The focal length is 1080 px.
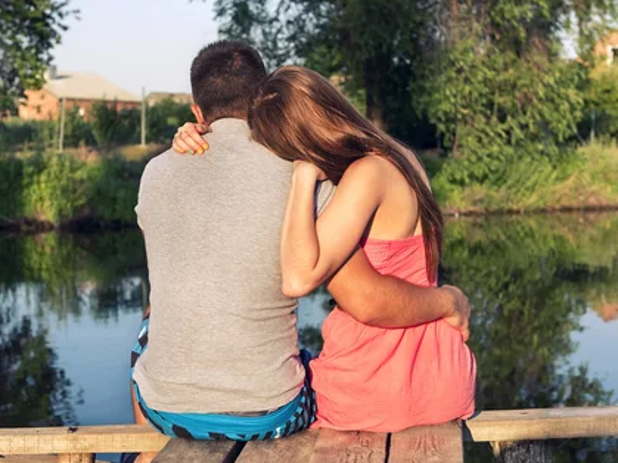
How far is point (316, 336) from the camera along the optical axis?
9842 mm

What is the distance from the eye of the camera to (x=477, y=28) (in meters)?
22.9

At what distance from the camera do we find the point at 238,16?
932 inches

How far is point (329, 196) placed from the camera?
2.81 m

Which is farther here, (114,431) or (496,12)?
(496,12)

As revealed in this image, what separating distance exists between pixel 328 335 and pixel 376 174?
54 cm

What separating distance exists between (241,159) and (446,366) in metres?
0.80

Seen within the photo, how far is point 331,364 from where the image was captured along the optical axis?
2.96 metres

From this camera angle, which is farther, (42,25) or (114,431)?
(42,25)

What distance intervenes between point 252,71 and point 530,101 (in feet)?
70.2

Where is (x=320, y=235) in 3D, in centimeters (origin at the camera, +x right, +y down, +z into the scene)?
(3, 1, 268)

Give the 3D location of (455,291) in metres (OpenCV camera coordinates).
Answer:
(0.40, 0.17, 3.00)

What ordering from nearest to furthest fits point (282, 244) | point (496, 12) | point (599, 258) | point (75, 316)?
point (282, 244) < point (75, 316) < point (599, 258) < point (496, 12)

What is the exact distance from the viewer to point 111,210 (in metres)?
20.0

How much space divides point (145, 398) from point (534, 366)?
20.6ft

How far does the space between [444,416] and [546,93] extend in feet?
70.7

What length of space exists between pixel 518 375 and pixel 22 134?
83.7 ft

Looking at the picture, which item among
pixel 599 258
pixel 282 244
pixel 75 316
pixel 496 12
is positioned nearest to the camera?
pixel 282 244

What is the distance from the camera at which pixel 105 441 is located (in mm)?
3135

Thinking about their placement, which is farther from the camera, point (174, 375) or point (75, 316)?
point (75, 316)

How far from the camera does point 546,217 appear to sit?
887 inches

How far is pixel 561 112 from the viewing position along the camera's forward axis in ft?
78.2

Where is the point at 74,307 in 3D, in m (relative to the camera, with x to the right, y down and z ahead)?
(-2.49, 0.81, 11.36)
